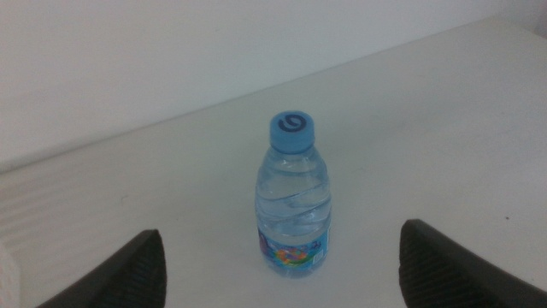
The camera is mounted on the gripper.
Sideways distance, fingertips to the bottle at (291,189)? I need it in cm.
1.1 cm to the right, roughly.
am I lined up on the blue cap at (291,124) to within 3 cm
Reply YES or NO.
YES
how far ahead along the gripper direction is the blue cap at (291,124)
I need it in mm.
163 mm more.
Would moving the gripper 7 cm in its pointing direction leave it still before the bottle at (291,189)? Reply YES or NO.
YES
